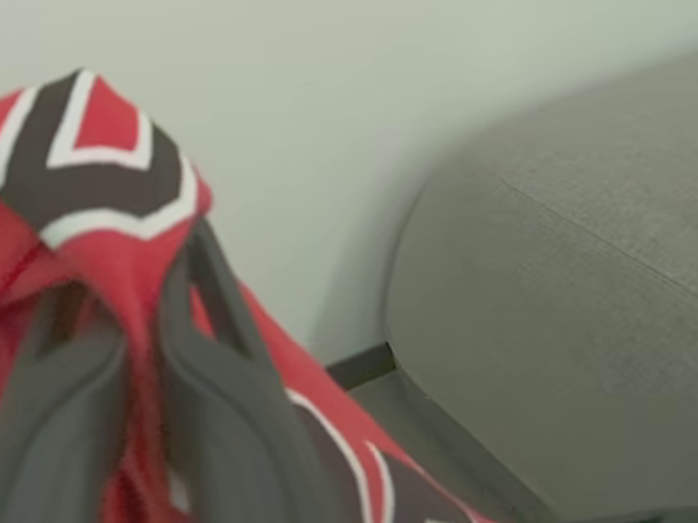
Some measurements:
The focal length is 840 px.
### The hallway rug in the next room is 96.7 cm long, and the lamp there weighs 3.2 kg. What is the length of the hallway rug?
96.7 cm

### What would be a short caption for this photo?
Patterned cloth held near grey furniture

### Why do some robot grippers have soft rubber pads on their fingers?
The pads add grip and help avoid damaging the things being held.

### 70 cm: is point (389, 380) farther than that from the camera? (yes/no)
Yes

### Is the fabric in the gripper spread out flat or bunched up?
It is bunched up and hanging in folds.

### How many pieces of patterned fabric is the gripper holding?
Just one

